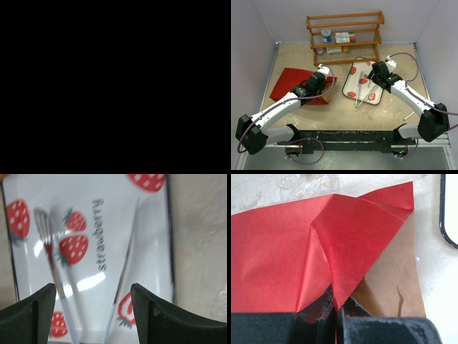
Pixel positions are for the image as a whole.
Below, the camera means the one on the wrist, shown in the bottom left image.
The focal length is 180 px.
From the jaws, how far left or right is the white strawberry-print tray at x=147, y=229 in m?
right 0.077 m
Could you tell me how far to the left or right the thin white-handled utensil at x=125, y=262 is from the fingers in m?
right 0.048 m
Along the approach direction, how far is the thin white-handled utensil at x=125, y=262 past the fingertips in m?
around 0.093 m
How far in the gripper's pointing direction does the white strawberry-print tray at x=147, y=229 lie beyond the fingertips in m?
around 0.120 m
Say whether the fork at x=50, y=250 is less than 0.1 m from the pincer tips.
no
